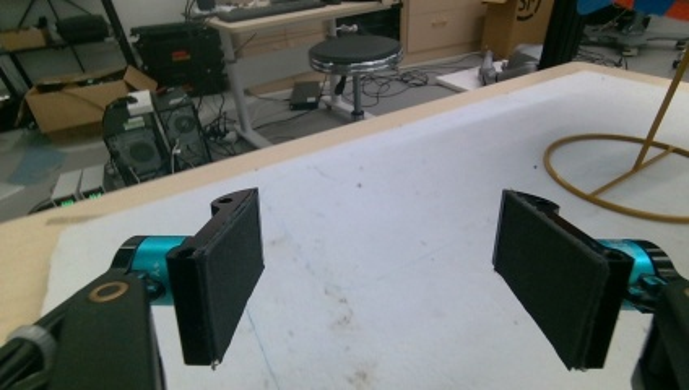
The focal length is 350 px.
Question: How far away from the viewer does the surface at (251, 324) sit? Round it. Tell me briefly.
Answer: The depth of the surface at (251, 324) is 24 centimetres.

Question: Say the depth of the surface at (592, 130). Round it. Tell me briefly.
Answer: The z-distance from the camera to the surface at (592, 130) is 43 centimetres.

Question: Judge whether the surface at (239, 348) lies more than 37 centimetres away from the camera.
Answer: No.

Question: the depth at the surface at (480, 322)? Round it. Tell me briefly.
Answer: The surface at (480, 322) appears at a camera distance of 23 centimetres.

